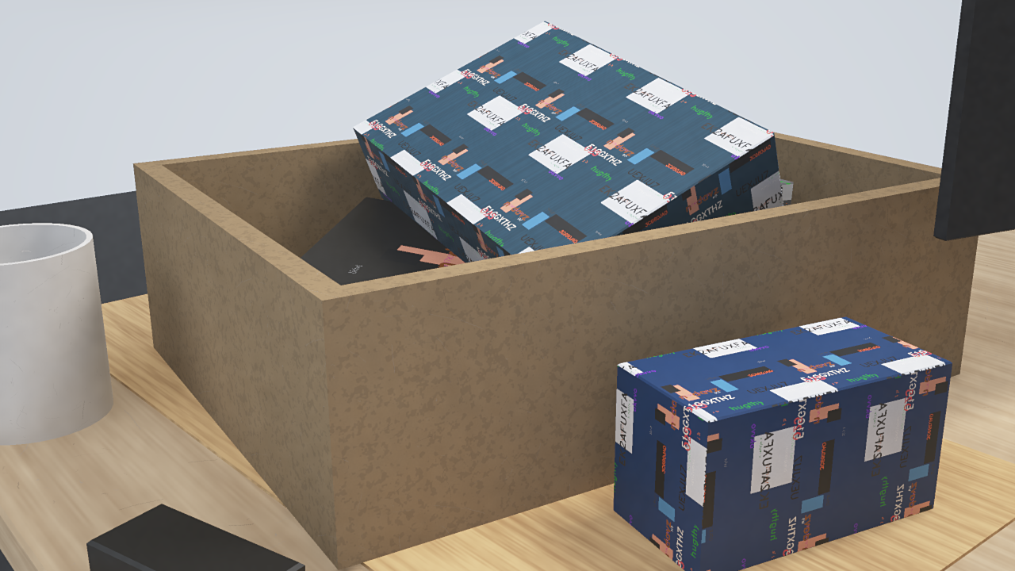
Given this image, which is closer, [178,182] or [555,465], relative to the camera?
[555,465]

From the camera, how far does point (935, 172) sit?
0.637 metres

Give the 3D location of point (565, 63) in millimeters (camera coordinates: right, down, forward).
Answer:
(36, -138, 687)

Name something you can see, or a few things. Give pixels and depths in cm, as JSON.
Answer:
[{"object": "box", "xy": [777, 442], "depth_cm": 45.1}]

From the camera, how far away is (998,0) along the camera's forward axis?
508 millimetres

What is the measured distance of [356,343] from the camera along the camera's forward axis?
44.0 cm

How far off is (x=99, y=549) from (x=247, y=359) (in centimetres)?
11.4

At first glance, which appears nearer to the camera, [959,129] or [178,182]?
[959,129]

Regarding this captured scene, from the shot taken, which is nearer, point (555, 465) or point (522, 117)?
point (555, 465)

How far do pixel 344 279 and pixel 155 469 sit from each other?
140 millimetres

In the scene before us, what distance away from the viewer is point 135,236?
14.317ft

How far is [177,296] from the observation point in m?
0.630

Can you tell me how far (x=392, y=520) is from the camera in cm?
47.2

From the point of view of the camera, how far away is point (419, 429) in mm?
467

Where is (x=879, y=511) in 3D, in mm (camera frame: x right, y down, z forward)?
(166, 101, 493)

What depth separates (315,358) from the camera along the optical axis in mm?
444

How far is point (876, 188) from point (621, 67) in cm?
17.3

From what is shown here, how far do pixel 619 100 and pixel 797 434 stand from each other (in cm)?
25.6
